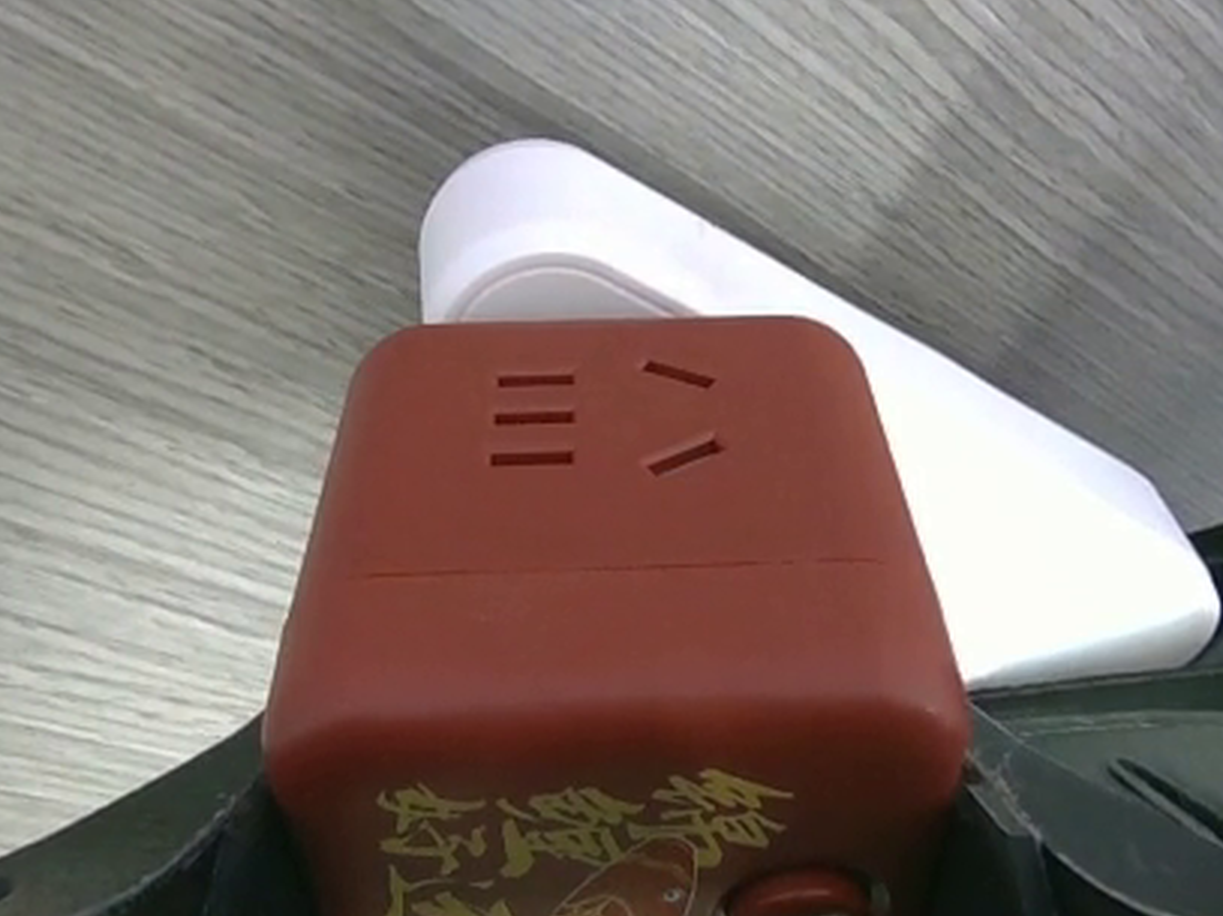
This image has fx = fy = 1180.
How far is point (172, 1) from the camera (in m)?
0.155
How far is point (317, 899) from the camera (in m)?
0.108
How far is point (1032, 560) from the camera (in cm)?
17.9
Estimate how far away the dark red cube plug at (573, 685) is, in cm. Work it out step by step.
Actual size ≈ 5.5 cm
Edge pixels: (272, 696), (957, 671)
Size in the image = √((957 − 272)² + (696 − 671)²) = 685 px
Depth = focal length × actual size / size in the image = 1180 × 5.5 / 685 = 9.5 cm
